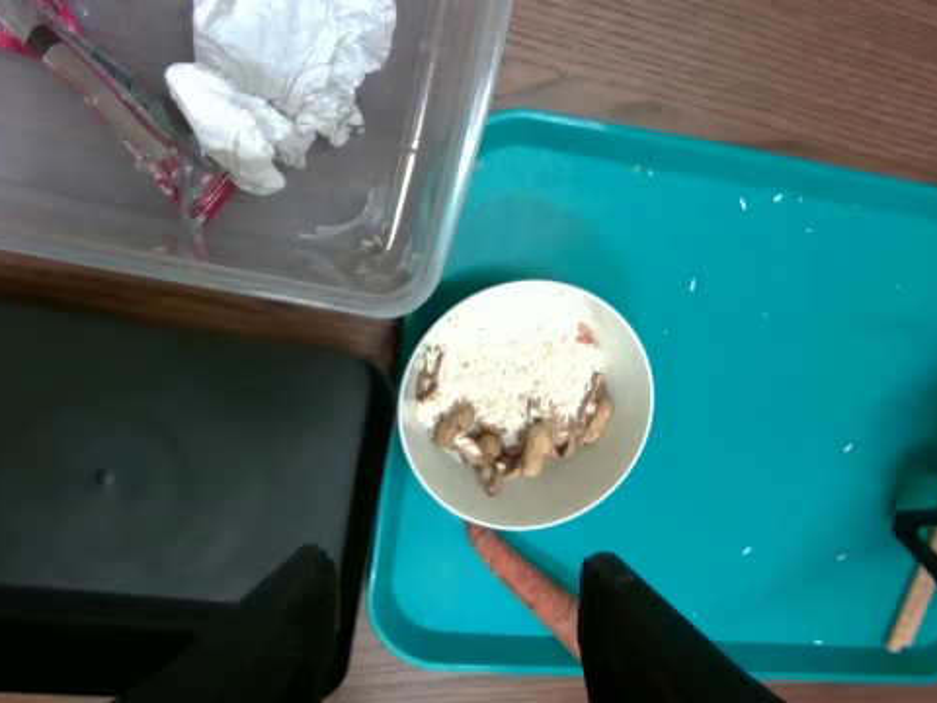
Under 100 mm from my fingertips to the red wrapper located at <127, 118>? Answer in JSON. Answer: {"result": false}
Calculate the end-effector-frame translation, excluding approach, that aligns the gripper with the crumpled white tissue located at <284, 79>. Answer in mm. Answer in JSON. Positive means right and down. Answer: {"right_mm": -71, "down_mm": -59}
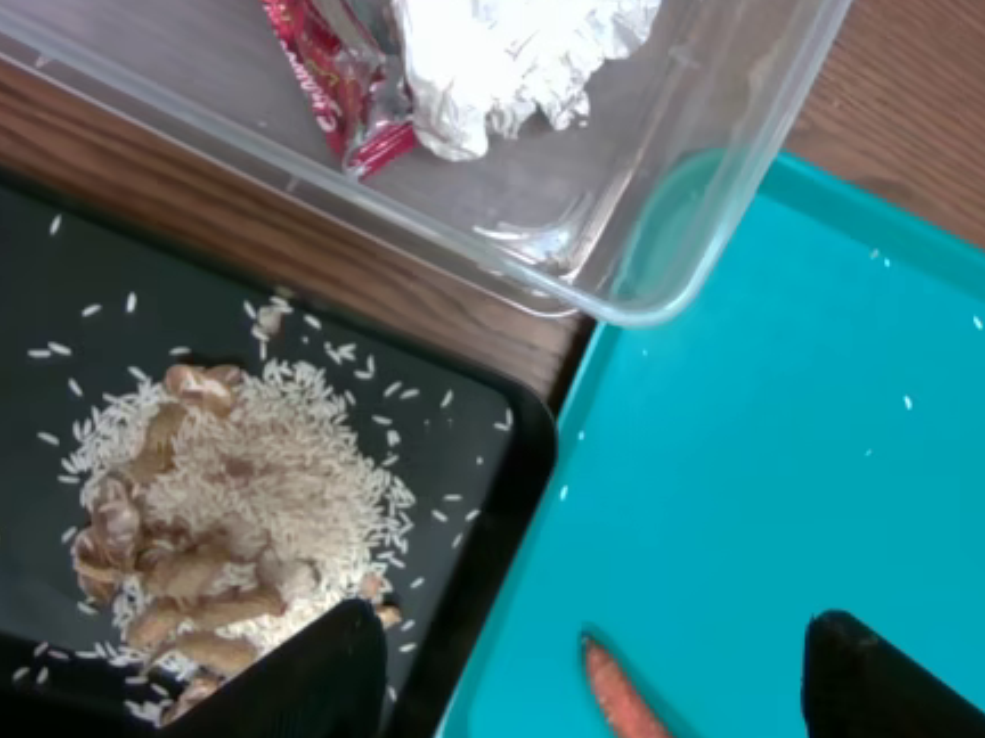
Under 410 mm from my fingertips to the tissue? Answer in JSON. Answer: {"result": true}
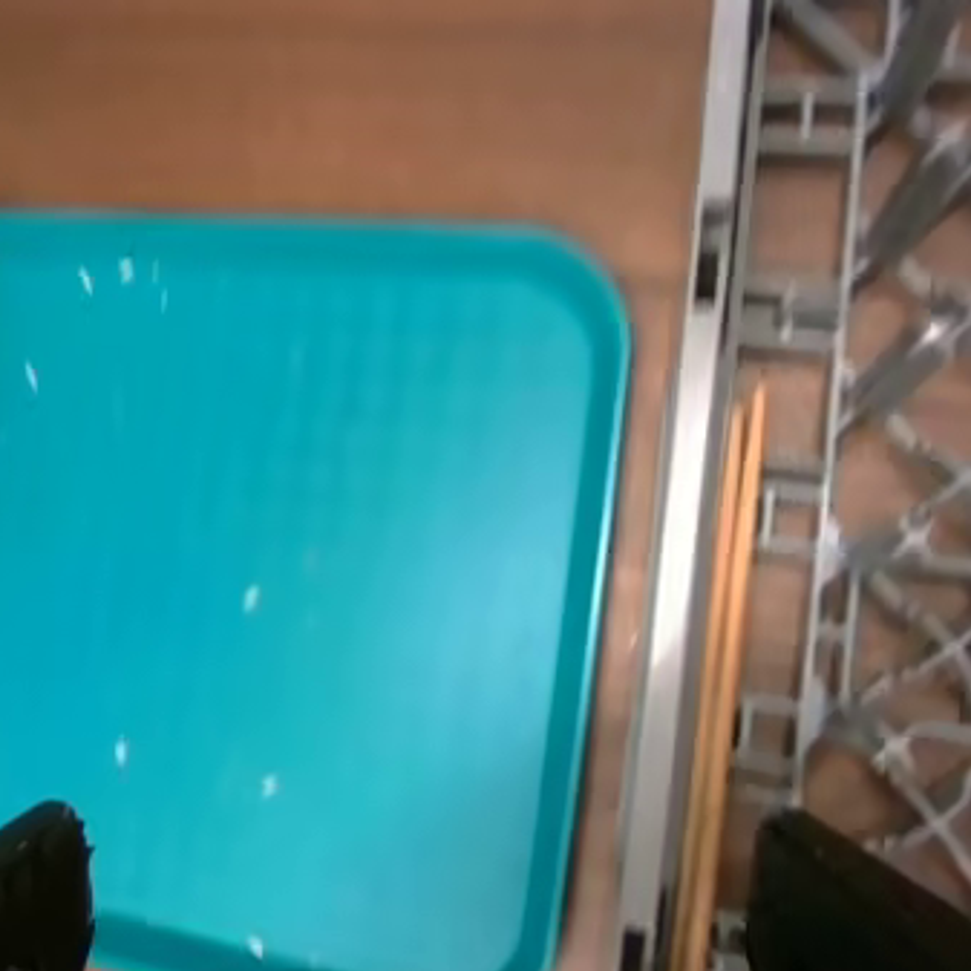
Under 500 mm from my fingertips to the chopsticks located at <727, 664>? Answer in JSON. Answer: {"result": true}
